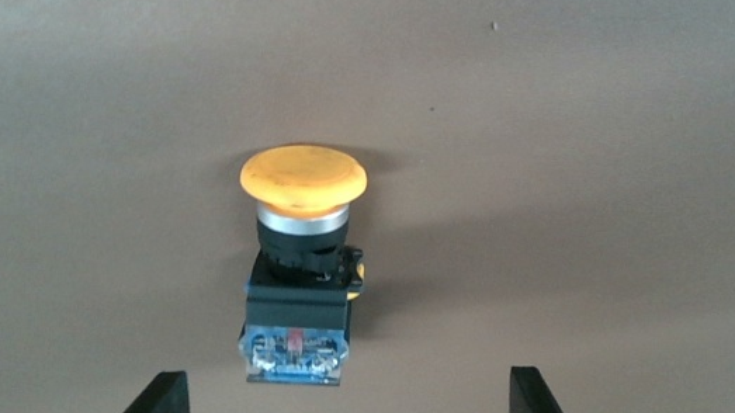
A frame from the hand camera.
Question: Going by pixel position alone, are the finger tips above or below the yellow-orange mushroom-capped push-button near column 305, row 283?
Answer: below

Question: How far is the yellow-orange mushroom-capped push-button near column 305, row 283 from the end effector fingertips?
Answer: 3.4 cm

